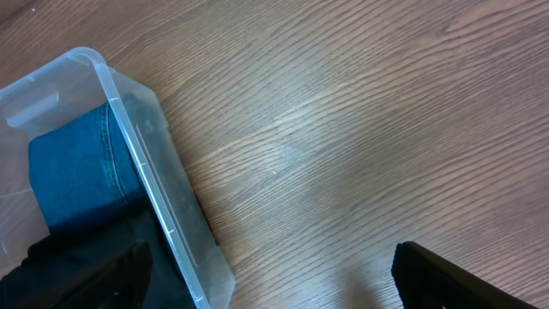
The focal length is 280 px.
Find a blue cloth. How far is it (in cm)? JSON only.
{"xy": [84, 178], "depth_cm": 38.0}
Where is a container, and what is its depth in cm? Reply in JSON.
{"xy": [75, 82], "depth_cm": 35.5}
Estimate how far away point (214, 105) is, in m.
0.432
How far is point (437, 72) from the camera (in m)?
0.383
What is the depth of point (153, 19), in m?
0.441
